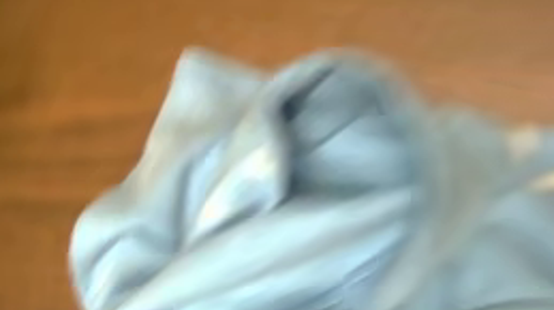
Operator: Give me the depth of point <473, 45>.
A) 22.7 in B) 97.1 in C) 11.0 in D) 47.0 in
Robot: C
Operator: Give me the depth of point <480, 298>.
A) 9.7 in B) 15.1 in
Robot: A
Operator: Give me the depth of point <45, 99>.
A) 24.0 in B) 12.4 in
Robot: B
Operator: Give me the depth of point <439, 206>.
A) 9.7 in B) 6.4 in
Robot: A
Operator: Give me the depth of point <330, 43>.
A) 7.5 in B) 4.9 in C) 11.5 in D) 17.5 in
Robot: C
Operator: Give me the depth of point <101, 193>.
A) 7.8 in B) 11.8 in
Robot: B
